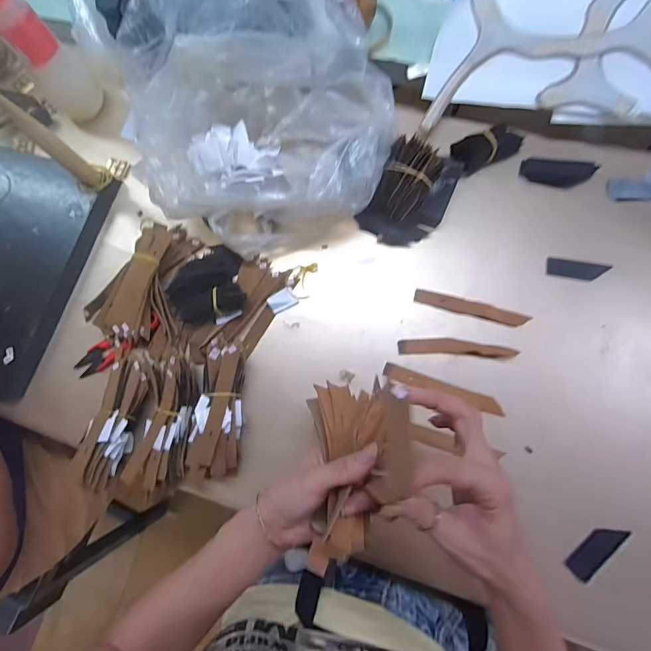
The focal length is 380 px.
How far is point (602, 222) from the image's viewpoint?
0.46m

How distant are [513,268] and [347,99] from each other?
0.27 metres

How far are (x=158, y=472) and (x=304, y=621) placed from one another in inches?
8.34

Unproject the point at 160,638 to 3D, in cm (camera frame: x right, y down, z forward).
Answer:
(-13.7, 25.5, 32.2)

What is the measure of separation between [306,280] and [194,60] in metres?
0.26

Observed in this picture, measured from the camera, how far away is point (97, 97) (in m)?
0.50

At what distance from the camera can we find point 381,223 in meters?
0.45

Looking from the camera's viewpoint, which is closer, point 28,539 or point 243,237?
point 243,237

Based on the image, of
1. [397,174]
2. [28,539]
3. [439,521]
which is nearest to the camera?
[439,521]

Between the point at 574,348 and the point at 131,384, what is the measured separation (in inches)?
19.03

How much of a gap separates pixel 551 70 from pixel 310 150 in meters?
0.30

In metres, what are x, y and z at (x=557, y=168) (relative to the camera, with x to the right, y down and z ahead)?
(0.271, -0.187, 0.463)

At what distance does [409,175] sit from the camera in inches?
16.32

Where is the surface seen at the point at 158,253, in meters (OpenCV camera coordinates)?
(-0.195, -0.085, 0.424)

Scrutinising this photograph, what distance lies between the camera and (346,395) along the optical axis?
0.36m

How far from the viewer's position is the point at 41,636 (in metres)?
1.00

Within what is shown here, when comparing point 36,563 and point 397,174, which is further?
point 36,563

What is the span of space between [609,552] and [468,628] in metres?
0.16

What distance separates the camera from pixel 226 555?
334 mm

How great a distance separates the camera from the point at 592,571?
1.310 ft

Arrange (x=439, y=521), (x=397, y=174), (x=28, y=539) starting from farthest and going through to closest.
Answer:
(x=28, y=539) → (x=397, y=174) → (x=439, y=521)

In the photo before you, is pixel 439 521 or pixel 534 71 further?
pixel 534 71

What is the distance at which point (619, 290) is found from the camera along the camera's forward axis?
44.7cm
